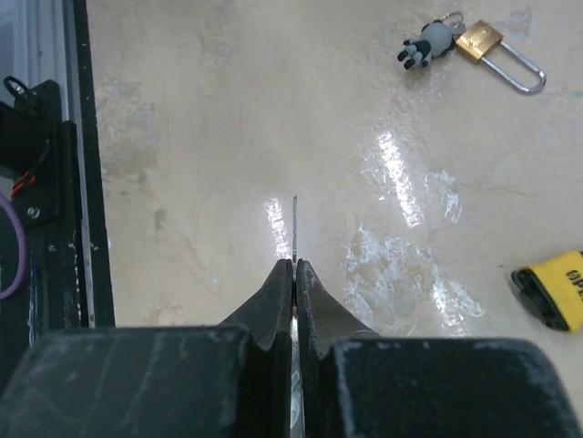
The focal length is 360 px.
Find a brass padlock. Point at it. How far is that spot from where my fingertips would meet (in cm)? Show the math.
Where the fingertips would meet: pixel (295, 267), depth ≈ 14.9 cm
Brass padlock: pixel (480, 38), depth ≈ 30.3 cm
Forward = object depth - fingertip depth = 30.3 - 14.9 = 15.4 cm
Right of the fingertips ≈ 15.7 cm
Down from the fingertips ≈ -17.7 cm
Total distance = sqrt(forward^2 + right^2 + down^2) = sqrt(15.4^2 + 15.7^2 + (-17.7)^2) = 28.2 cm
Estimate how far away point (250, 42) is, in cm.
39.6
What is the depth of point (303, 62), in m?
0.368
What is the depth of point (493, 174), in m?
0.288
